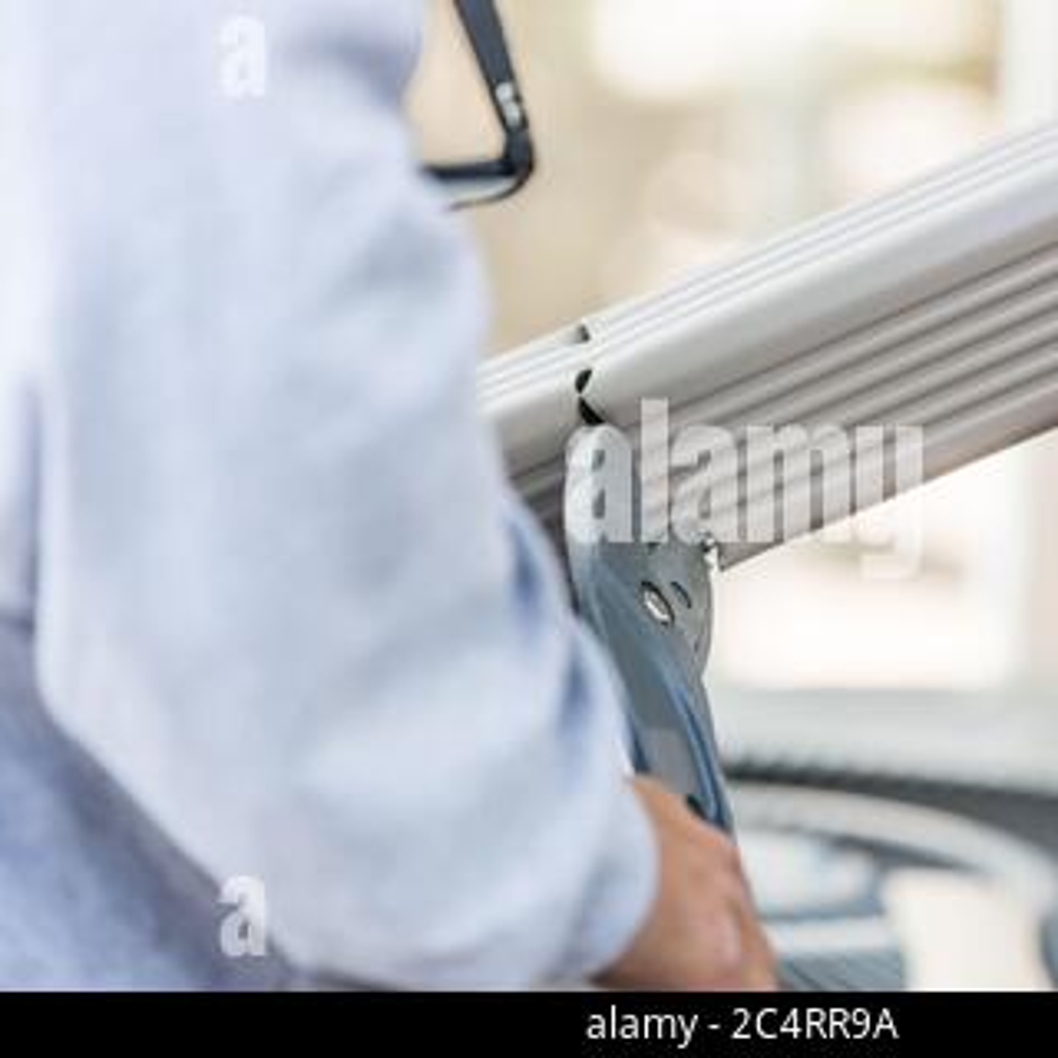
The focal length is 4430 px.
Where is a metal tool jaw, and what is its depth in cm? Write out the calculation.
Location: (646, 619)
Endpoints: (586, 428), (719, 828)
Size in pixels = sqrt((719 - 586)**2 + (828 - 428)**2) = 422 px
Real size ~ 15.1 cm
Depth = focal length * real size / size in pixels = 4430 * 15.1 / 422 = 158.5 cm
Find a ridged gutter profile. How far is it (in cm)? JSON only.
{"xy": [891, 322], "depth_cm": 162.5}
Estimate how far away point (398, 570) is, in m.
1.350
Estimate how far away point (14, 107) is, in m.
1.391
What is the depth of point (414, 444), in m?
1.350
